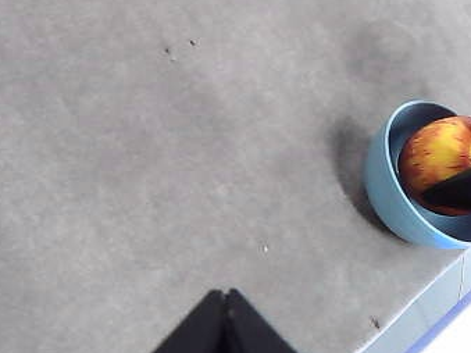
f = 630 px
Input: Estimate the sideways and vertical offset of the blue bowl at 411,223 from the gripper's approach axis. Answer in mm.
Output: right by 137 and down by 117
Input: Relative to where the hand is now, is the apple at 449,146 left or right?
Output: right
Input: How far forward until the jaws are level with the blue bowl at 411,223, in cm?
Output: 31.6
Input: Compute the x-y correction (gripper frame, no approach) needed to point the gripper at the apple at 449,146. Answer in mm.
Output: right by 165 and down by 67
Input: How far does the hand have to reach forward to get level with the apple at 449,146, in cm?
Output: 34.0
